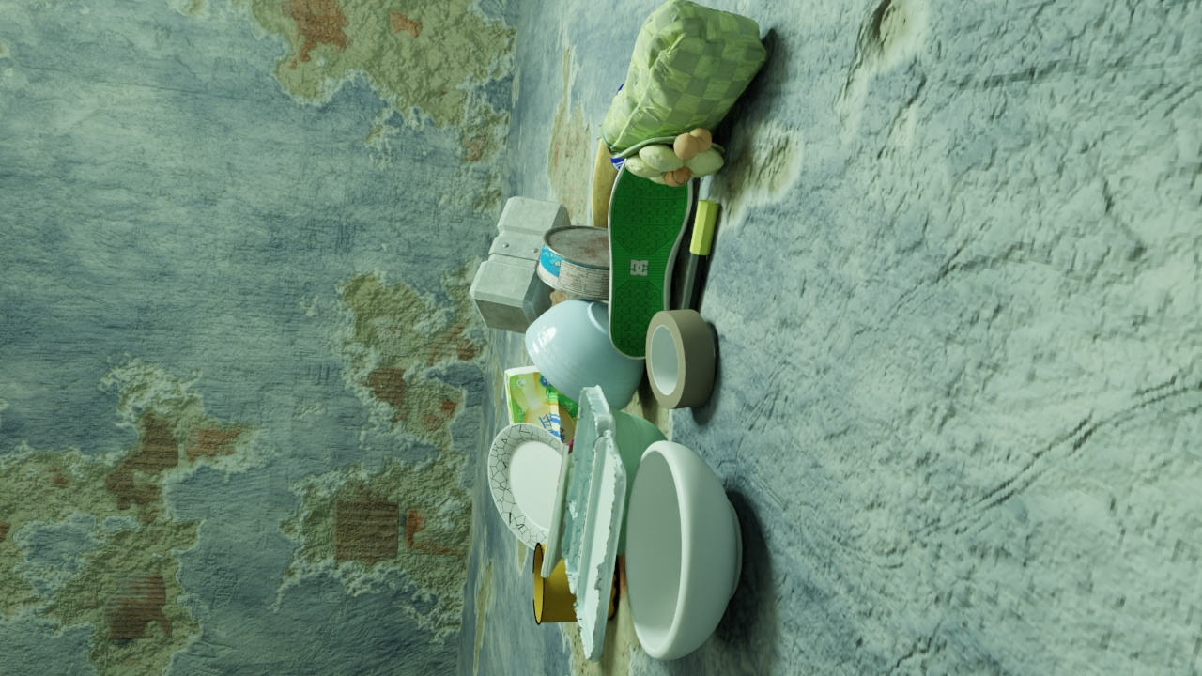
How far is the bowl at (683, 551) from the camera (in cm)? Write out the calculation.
Opposite edges: (671, 441), (671, 659)
True span ≈ 18.3 cm
Span in pixels = 659 - 441 = 218 px
Focal length ≈ 860 px
Distance = focal length * true span / span in pixels = 860 * 18.3 / 218 = 72.2 cm
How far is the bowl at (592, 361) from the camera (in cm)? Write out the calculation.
Opposite edges: (554, 304), (622, 409)
True span ≈ 14.4 cm
Span in pixels = sqrt((622 - 554)^2 + (409 - 304)^2) = 125 px
Distance = focal length * true span / span in pixels = 860 * 14.4 / 125 = 99.1 cm
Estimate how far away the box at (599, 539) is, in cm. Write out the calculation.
Opposite edges: (609, 407), (583, 647)
True span ≈ 23.1 cm
Span in pixels = sqrt((609 - 583)^2 + (647 - 407)^2) = 241 px
Distance = focal length * true span / span in pixels = 860 * 23.1 / 241 = 82.4 cm
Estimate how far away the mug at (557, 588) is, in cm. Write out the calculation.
Opposite edges: (533, 584), (620, 584)
True span ≈ 11.0 cm
Span in pixels = 620 - 533 = 87 px
Distance = focal length * true span / span in pixels = 860 * 11.0 / 87 = 108.7 cm
